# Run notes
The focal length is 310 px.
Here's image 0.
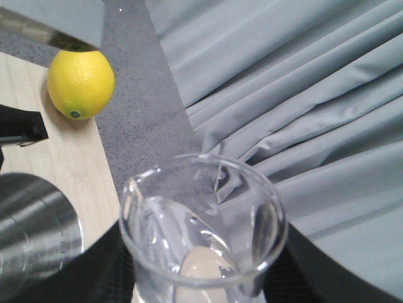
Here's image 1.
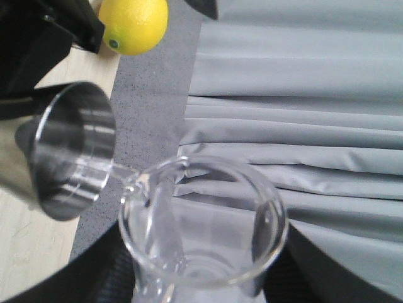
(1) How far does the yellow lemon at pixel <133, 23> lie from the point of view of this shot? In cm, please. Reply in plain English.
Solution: Measured from the camera, the yellow lemon at pixel <133, 23> is 28.0 centimetres away.
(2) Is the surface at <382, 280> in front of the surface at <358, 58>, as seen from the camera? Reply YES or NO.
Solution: YES
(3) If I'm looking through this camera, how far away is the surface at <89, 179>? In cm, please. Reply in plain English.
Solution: The camera sees the surface at <89, 179> at a depth of 12.1 centimetres.
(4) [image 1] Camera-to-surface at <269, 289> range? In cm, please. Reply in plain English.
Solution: The distance between the lens and the surface at <269, 289> is 9.8 centimetres.
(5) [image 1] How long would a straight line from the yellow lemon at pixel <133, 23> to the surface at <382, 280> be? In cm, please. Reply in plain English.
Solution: The straight-line distance between the yellow lemon at pixel <133, 23> and the surface at <382, 280> is 59.4 centimetres.
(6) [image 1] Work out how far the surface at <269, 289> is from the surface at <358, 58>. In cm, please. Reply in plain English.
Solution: The surface at <269, 289> and the surface at <358, 58> sit about 66.6 centimetres from each other.
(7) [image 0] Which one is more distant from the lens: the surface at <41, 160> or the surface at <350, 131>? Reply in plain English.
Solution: Of the surface at <41, 160> and the surface at <350, 131>, the one sitting further away is the surface at <350, 131>.
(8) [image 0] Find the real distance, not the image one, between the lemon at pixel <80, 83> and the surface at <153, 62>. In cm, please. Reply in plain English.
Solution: The Euclidean distance from the lemon at pixel <80, 83> to the surface at <153, 62> measures 39.7 centimetres.
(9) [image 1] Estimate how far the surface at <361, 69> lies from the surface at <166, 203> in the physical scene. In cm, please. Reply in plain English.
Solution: The straight-line distance between the surface at <166, 203> and the surface at <361, 69> is 64.9 centimetres.
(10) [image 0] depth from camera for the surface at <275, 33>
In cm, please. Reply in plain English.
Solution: The photo places the surface at <275, 33> at a depth of 63.5 centimetres.
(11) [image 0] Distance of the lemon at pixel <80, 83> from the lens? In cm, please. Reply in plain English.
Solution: The photo places the lemon at pixel <80, 83> at a depth of 29.4 centimetres.
